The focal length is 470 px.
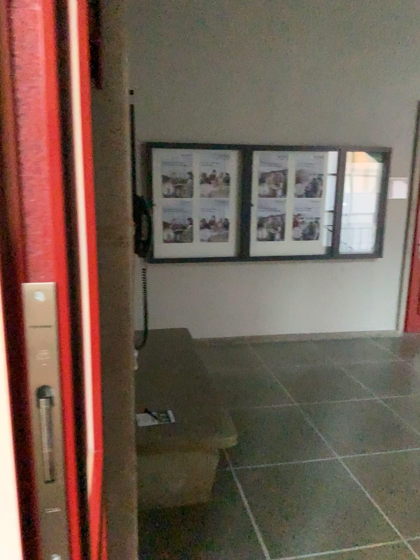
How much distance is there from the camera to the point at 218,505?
2428 millimetres

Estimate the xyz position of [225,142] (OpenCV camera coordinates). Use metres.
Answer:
(0.15, -1.25, 4.43)

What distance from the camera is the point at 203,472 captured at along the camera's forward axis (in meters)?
2.44

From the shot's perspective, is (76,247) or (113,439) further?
(113,439)

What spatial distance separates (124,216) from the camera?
108 centimetres

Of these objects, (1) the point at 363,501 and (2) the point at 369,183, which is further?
(2) the point at 369,183

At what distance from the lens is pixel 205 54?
4227 millimetres

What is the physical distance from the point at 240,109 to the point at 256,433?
2.90 meters

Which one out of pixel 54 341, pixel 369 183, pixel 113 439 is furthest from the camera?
pixel 369 183

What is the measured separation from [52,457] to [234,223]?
4159 mm

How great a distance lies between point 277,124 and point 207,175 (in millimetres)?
836

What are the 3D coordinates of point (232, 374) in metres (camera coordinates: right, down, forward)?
(0.20, 0.87, 4.05)

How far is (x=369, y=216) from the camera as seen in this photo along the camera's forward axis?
484 cm

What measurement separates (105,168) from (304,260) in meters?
3.98

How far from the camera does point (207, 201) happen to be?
14.8 feet

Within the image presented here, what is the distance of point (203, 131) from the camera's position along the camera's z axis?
437 cm

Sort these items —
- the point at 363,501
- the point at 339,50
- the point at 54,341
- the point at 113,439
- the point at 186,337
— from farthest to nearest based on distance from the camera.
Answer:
1. the point at 339,50
2. the point at 186,337
3. the point at 363,501
4. the point at 113,439
5. the point at 54,341

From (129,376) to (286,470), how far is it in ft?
6.33

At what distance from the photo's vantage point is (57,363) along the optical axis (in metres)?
0.49

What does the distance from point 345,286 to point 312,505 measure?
289cm

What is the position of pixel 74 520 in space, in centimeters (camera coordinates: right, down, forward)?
(-16, 30, 56)

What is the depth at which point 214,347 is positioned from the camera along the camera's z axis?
4.68 metres

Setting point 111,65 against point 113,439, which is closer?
point 111,65
